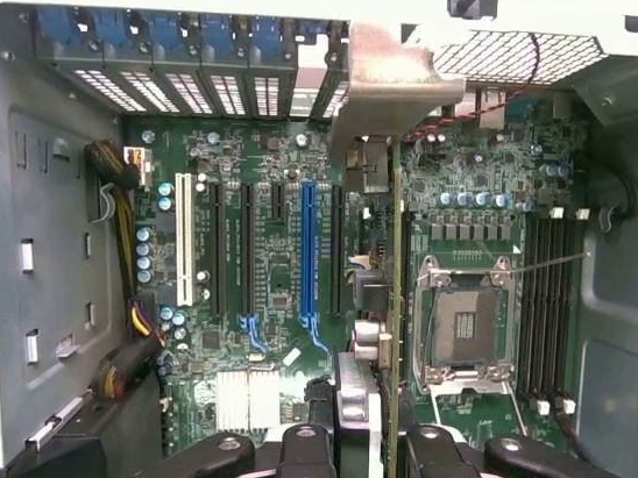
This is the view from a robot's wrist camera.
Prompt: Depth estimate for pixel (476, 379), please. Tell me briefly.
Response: Pixel (476, 379) is at a depth of 326 mm.

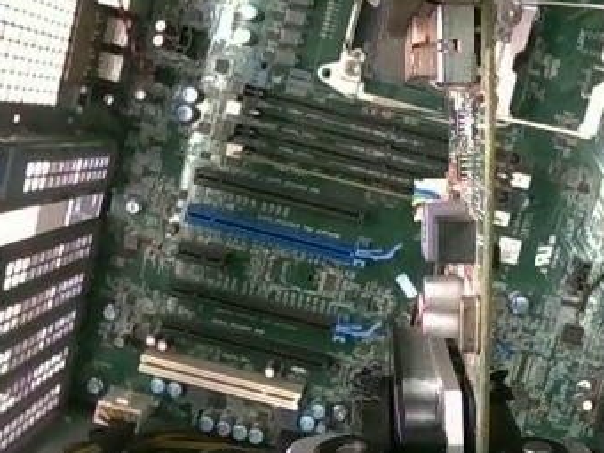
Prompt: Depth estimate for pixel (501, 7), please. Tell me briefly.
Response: Pixel (501, 7) is at a depth of 341 mm.

